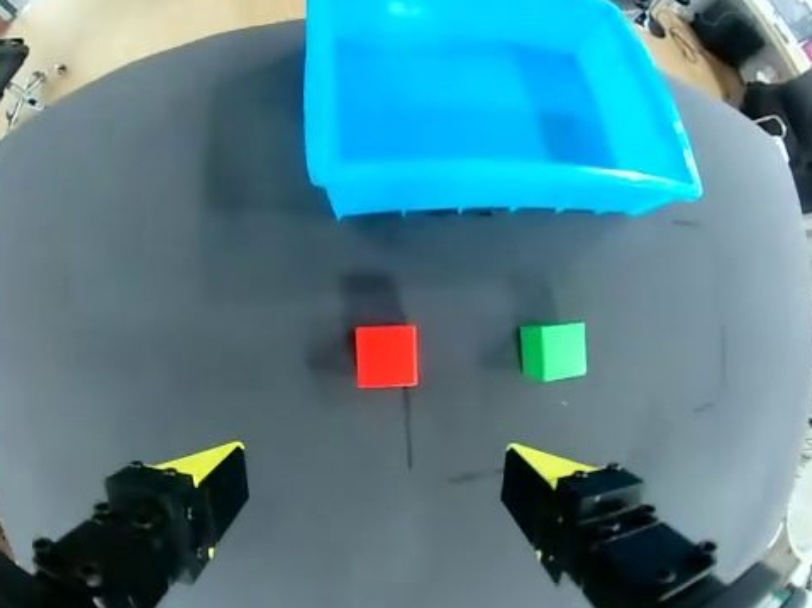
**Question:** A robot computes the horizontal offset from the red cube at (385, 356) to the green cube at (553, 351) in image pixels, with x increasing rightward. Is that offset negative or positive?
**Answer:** Positive

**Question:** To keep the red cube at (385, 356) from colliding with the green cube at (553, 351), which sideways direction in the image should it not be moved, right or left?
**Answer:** Right

